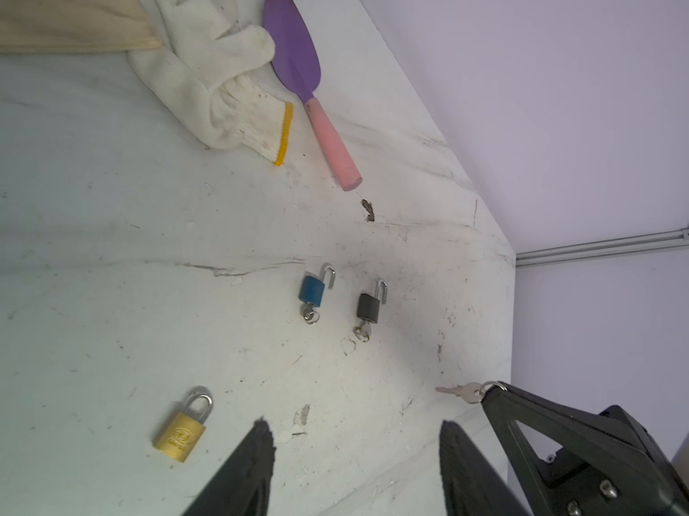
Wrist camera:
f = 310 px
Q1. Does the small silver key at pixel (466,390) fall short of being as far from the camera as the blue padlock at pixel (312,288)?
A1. yes

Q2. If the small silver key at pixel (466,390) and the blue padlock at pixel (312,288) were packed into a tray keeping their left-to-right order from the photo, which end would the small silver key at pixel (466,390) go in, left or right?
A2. right

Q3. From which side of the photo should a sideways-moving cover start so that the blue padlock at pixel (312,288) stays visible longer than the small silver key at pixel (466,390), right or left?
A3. right

